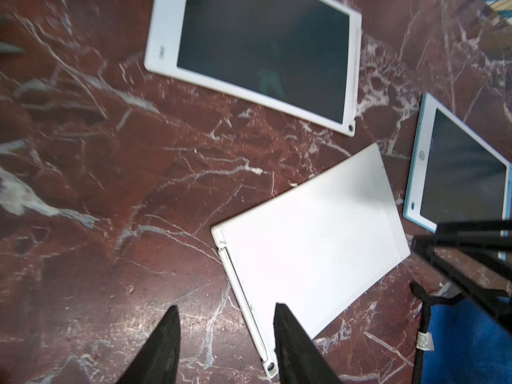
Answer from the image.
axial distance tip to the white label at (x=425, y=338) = 12 centimetres
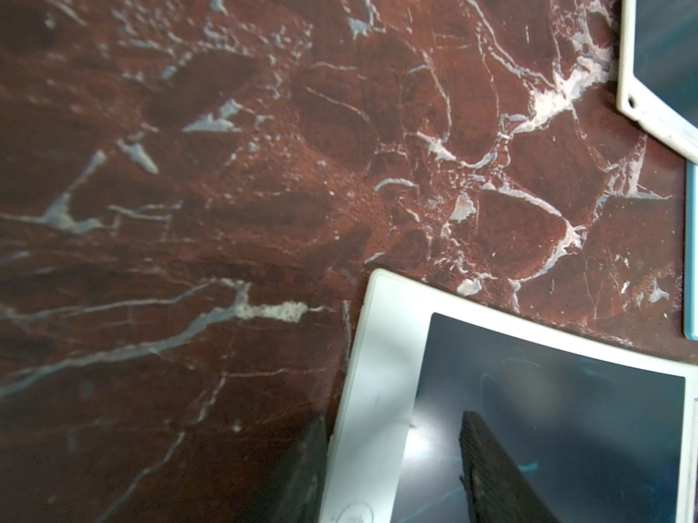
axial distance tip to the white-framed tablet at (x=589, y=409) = 4 centimetres
